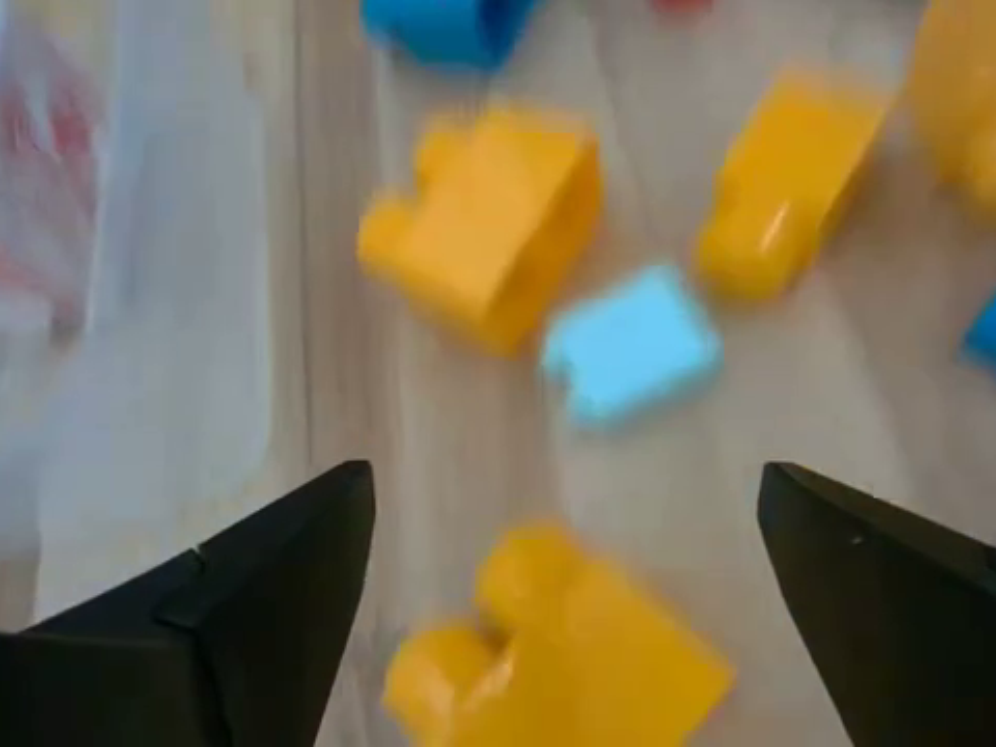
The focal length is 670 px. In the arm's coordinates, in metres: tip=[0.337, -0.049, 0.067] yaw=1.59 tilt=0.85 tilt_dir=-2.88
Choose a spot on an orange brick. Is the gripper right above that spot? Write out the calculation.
Orange brick: at (550, 652)
Going straight down, the gripper lands at: (621, 565)
Gap right in the image ≈ -0.017 m
Gap up in the image ≈ -0.019 m
Image right, in the arm's axes = (cos(yaw), sin(yaw)) = (cos(1.59), sin(1.59)) = (-0.019, 1.000)
Image up, in the arm's axes = (-sin(yaw), cos(yaw)) = (-1.000, -0.019)
Move = gap right × image right + gap up × image up = -0.017 × (-0.019, 1.000) + (-0.019) × (-1.000, -0.019) = (0.019, -0.017) m
Goal = tip + move = (0.337, -0.049) + (0.019, -0.017) = (0.356, -0.066) m
Distance to move = √(0.019² + (-0.017)²) = 0.025 m
Lined up (within 0.02 m)? 0.025 ≥ 0.02, so no
